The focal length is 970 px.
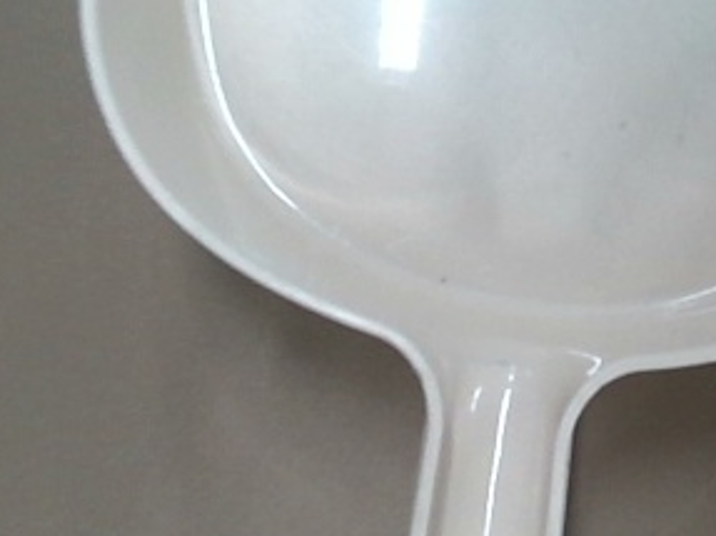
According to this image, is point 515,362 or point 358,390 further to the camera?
point 358,390

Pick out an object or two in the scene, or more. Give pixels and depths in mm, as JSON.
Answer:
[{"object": "beige dustpan", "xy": [547, 43], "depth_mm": 262}]

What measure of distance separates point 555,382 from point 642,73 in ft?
0.320

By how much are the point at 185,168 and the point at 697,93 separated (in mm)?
136

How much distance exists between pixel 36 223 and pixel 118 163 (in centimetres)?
2.8

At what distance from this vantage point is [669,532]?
9.92 inches

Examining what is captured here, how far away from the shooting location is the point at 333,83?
10.62 inches

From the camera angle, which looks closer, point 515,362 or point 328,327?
point 515,362

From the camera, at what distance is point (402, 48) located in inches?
10.57

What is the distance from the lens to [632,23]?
259mm

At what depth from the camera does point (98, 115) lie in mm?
284

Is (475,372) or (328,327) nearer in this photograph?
(475,372)

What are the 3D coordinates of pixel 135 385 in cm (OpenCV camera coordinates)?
(-5.9, 3.2, 27.7)

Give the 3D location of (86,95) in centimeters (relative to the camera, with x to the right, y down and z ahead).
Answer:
(-7.4, -4.8, 28.5)

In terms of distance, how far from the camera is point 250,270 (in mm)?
227

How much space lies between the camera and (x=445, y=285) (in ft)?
0.836

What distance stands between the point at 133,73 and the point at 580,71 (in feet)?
0.378

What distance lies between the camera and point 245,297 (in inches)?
10.79
